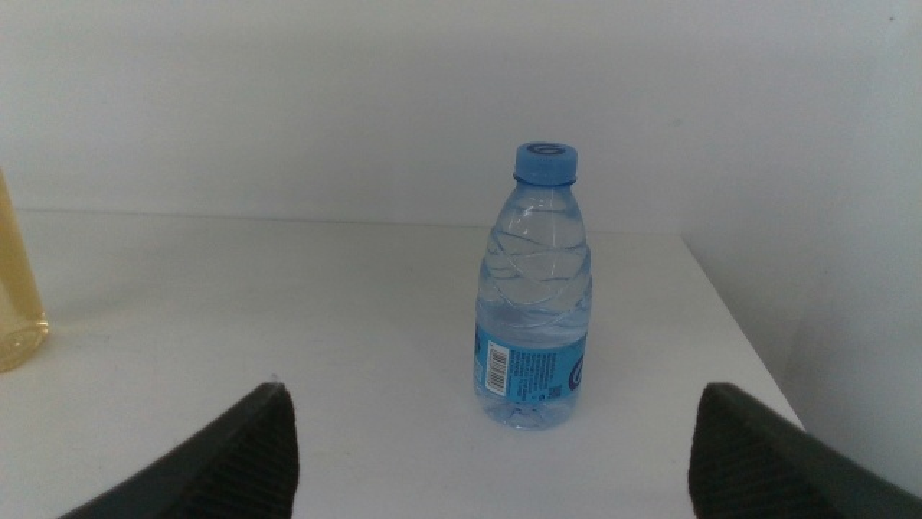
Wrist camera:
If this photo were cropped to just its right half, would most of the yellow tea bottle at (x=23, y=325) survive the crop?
No
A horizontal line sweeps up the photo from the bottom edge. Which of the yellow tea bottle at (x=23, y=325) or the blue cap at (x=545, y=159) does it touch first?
The yellow tea bottle
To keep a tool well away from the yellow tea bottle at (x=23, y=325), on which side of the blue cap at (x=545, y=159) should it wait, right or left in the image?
Right
